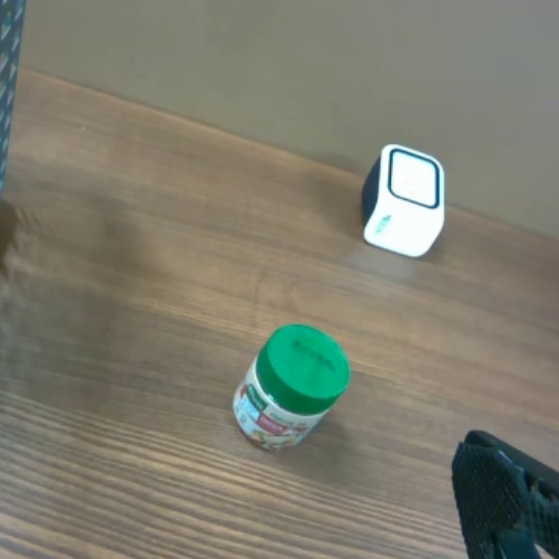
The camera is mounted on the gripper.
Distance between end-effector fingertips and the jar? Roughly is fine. 27 centimeters
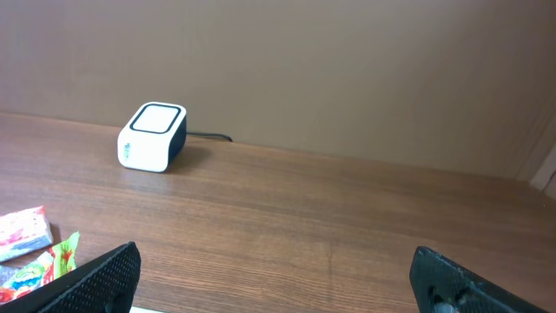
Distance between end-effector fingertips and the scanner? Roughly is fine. 43 centimeters
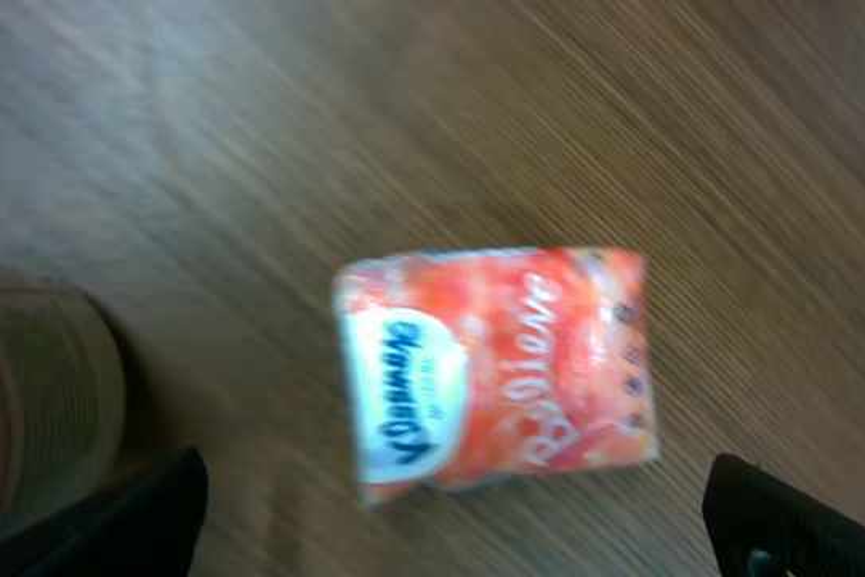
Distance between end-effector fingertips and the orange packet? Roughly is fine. 3 centimeters
